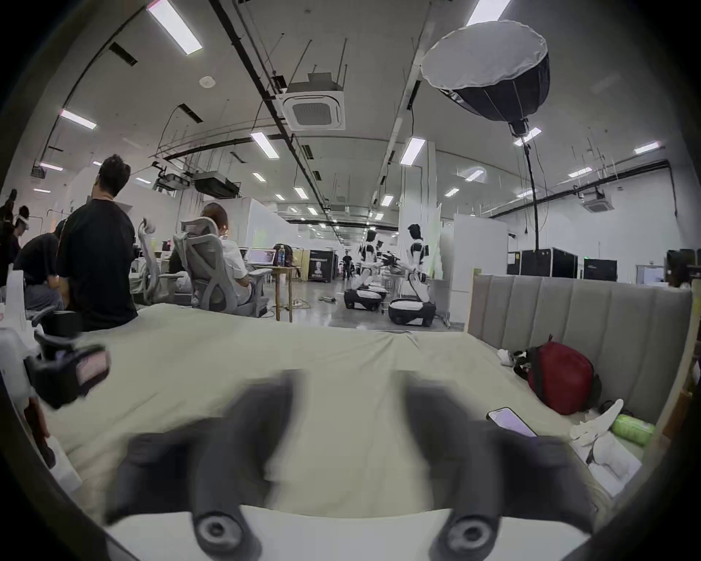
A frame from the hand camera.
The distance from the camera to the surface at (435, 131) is 14.9 ft.
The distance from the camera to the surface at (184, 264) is 3.4 ft.
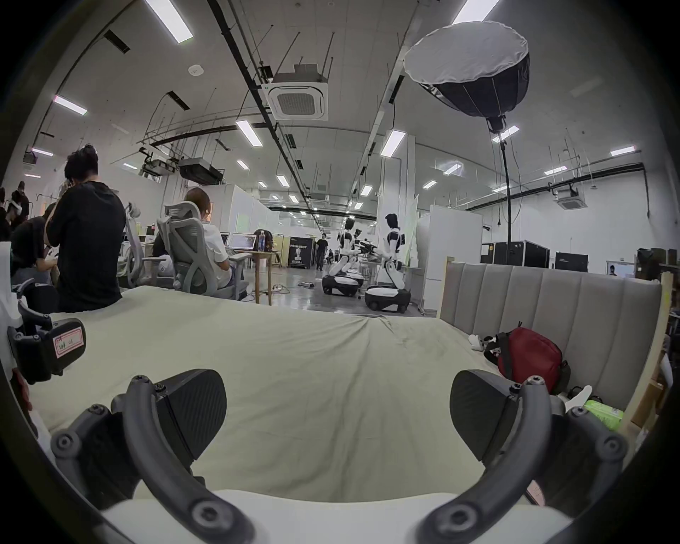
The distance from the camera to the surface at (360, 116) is 14.8 ft.
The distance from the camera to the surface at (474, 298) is 2.7 ft.
